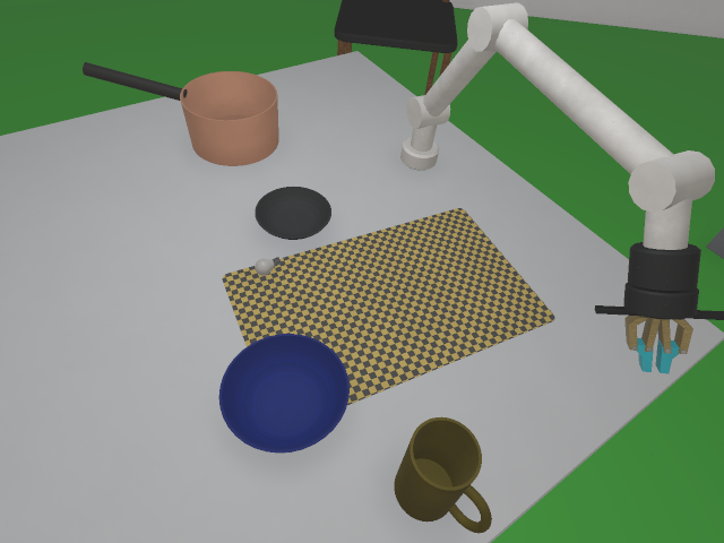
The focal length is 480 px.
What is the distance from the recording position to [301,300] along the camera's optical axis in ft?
2.268

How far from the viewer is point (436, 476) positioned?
542 mm

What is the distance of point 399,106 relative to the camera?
3.452 ft

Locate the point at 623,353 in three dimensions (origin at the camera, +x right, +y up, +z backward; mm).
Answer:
(371, -116, -676)

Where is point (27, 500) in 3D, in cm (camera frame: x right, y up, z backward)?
(-34.9, -23.9, -49.8)

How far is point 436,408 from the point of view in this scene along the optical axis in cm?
60.0

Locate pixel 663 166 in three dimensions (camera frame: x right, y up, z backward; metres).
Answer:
(0.302, 0.105, -0.478)

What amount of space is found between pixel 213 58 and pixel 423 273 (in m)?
2.147

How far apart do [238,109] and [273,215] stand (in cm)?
30.9

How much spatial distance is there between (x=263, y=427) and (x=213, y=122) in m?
0.515

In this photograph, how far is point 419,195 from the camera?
86.4cm

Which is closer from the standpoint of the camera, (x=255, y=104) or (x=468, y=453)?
(x=468, y=453)

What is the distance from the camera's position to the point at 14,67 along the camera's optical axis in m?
2.202

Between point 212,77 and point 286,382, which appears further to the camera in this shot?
point 212,77

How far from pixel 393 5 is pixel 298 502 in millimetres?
1860

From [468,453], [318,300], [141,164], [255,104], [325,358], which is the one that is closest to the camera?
[468,453]

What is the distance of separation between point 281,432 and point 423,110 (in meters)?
0.568

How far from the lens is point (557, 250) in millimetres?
799

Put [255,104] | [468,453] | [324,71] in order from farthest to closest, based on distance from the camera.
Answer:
[324,71]
[255,104]
[468,453]

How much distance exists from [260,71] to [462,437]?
2276 millimetres

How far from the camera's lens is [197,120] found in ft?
2.669

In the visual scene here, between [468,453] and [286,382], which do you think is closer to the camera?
[468,453]

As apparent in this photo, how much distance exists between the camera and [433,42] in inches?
65.56
